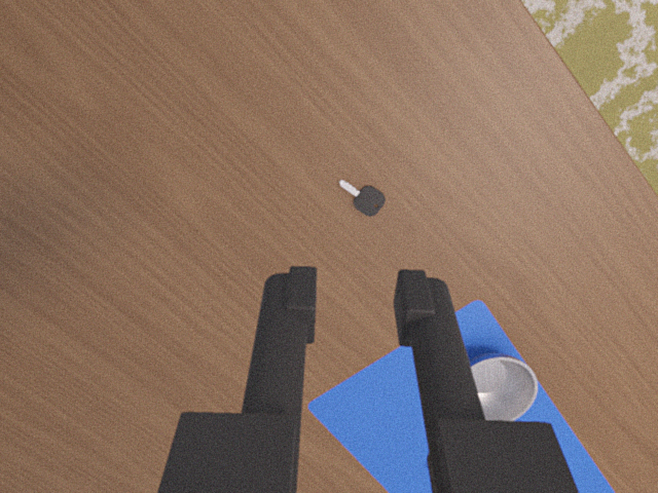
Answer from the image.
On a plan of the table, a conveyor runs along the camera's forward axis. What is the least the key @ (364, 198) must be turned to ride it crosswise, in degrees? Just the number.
35
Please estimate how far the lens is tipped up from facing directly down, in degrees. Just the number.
22
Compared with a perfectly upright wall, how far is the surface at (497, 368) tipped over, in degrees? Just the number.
89
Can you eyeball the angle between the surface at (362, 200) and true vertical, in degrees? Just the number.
90
